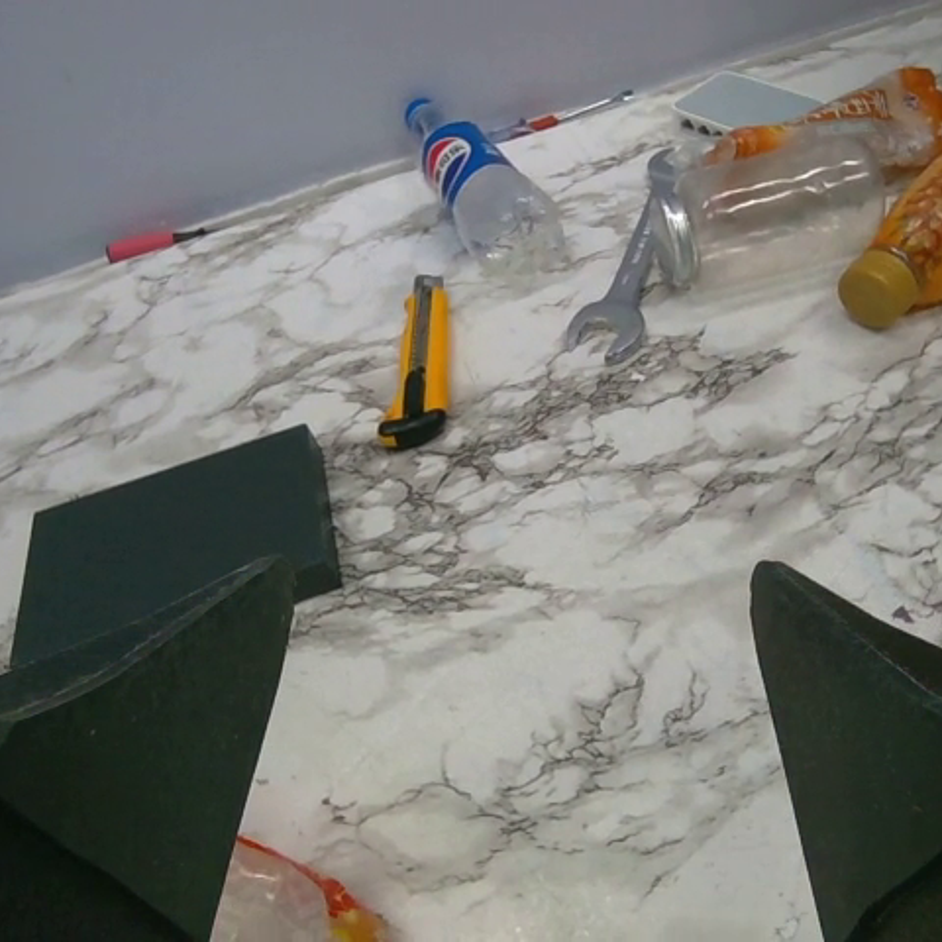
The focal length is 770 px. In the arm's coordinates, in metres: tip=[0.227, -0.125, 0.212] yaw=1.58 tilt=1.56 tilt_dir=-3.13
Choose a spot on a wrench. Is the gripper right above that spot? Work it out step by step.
Wrench: at (617, 313)
Going straight down, the gripper lands at: (614, 844)
Gap right in the picture ≈ 0.017 m
Gap up in the picture ≈ 0.305 m
Picture right, in the arm's axes = (cos(yaw), sin(yaw)) = (cos(1.58), sin(1.58)) = (-0.009, 1.000)
Picture up, in the arm's axes = (-sin(yaw), cos(yaw)) = (-1.000, -0.009)
Move = gap right × picture right + gap up × picture up = 0.017 × (-0.009, 1.000) + 0.305 × (-1.000, -0.009) = (-0.305, 0.014) m
Goal = tip + move = (0.227, -0.125) + (-0.305, 0.014) = (-0.078, -0.111) m
Distance to move = √((-0.305)² + 0.014²) = 0.305 m
Lined up (within 0.02 m)? 0.305 ≥ 0.02, so no
